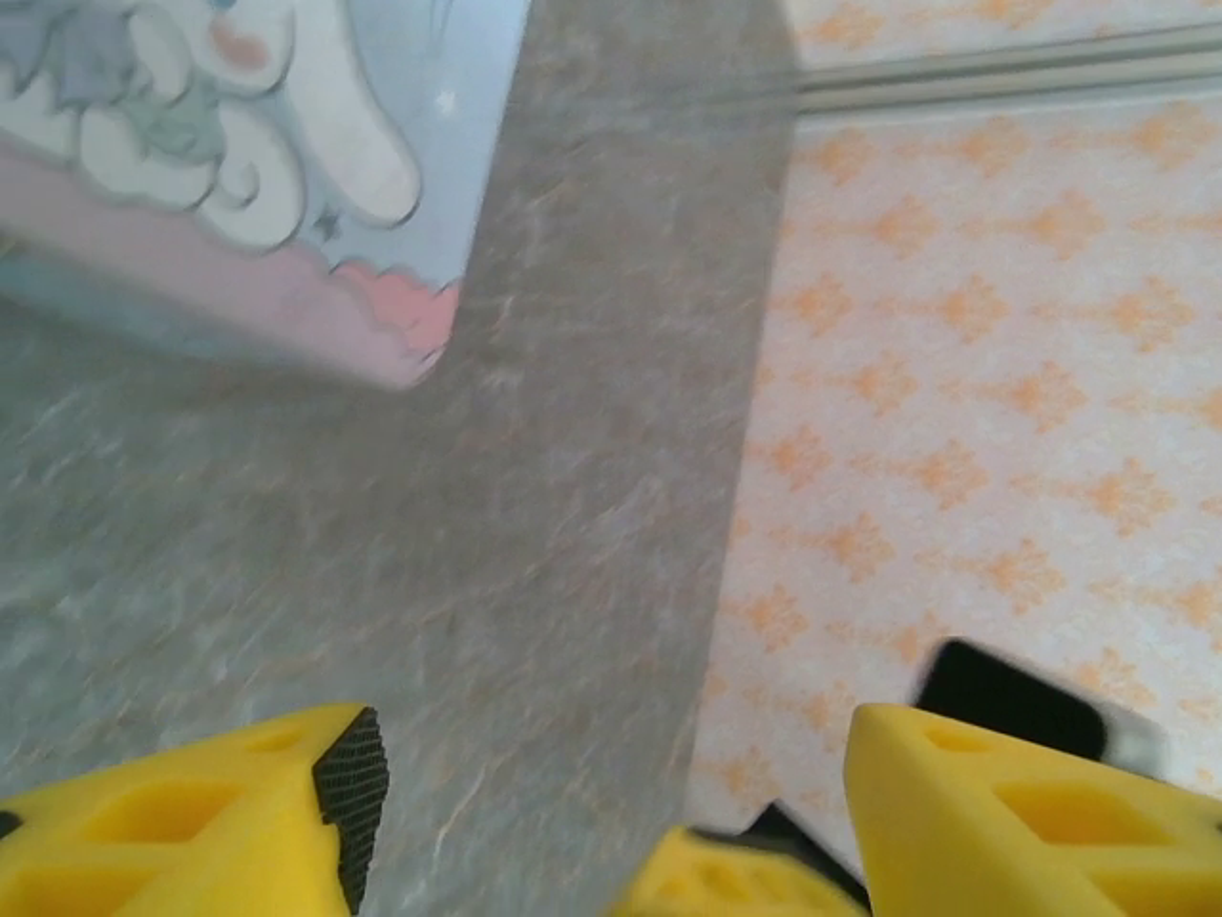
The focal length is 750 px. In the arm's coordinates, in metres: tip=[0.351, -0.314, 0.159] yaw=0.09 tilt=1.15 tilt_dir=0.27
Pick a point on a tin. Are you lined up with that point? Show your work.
Tin: at (230, 153)
Going straight down, the gripper lands: left of the image
Gap right in the image ≈ 0.013 m
Gap up in the image ≈ 0.073 m
Image right, in the arm's axes = (cos(yaw), sin(yaw)) = (cos(0.09), sin(0.09)) = (0.996, 0.090)
Image up, in the arm's axes = (-sin(yaw), cos(yaw)) = (-0.090, 0.996)
Move = gap right * image right + gap up * image up = 0.013 * (0.996, 0.090) + 0.073 * (-0.090, 0.996) = (0.006, 0.074) m
Target = tip + move = (0.351, -0.314) + (0.006, 0.074) = (0.357, -0.240) m
Distance to move = sqrt(0.006^2 + 0.074^2) = 0.074 m
Lined up (within 0.02 m)? 0.074 >= 0.02, so no
